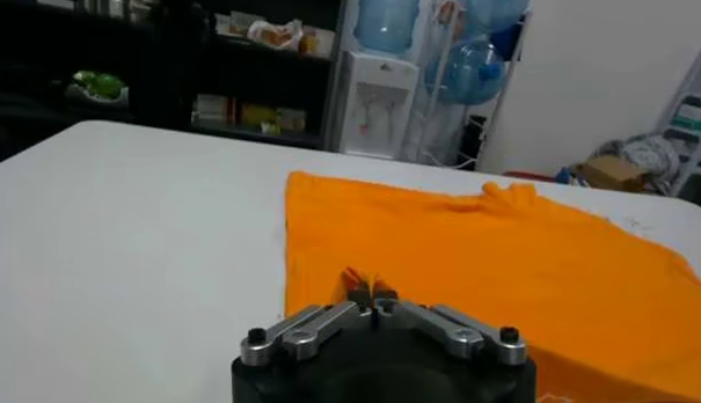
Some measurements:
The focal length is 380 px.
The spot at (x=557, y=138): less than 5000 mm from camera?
yes
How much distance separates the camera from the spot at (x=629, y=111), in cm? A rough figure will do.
Depth: 231 cm.
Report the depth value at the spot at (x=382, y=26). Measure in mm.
About 1630 mm.
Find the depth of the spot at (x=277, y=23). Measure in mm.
It's 1792 mm away.
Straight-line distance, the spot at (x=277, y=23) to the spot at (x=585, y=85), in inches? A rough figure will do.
About 70 in apart.
